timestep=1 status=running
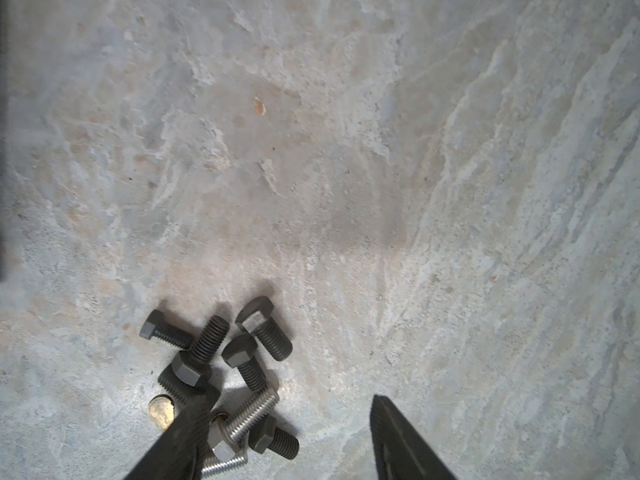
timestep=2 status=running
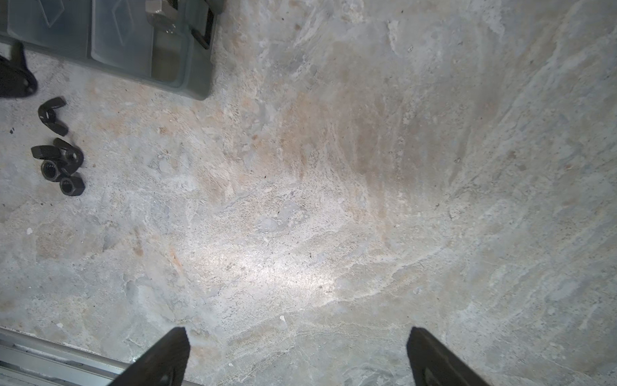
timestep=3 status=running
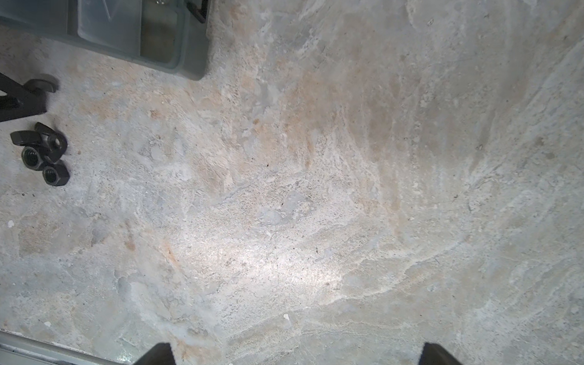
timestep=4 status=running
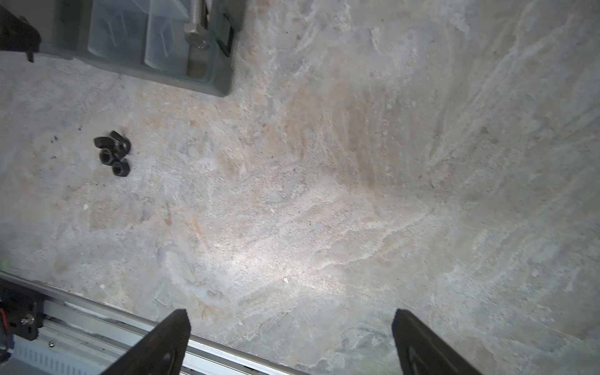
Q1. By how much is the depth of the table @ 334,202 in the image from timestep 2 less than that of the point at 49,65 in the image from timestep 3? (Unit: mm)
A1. 33 mm.

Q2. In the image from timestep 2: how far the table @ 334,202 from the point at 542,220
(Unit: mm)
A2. Approx. 177 mm.

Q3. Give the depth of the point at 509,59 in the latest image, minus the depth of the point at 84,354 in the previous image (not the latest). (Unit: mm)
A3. -91 mm.

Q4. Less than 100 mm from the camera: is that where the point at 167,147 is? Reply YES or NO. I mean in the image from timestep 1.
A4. NO.

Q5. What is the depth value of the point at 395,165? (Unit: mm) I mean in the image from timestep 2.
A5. Approx. 210 mm.

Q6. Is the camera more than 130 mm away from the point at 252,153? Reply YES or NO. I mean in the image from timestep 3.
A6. YES.

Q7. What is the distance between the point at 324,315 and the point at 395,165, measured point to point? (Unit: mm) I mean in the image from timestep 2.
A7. Approx. 153 mm.

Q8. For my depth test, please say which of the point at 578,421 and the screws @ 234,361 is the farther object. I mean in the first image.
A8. The point at 578,421.

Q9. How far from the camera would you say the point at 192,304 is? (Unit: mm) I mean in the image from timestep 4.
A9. Approx. 281 mm.

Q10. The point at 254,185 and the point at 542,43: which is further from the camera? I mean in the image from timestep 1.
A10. The point at 542,43.

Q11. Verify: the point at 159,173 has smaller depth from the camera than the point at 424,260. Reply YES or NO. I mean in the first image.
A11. YES.

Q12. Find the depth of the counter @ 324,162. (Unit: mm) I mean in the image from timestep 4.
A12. Approx. 234 mm.

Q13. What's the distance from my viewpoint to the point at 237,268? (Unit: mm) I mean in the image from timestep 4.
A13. Approx. 264 mm.

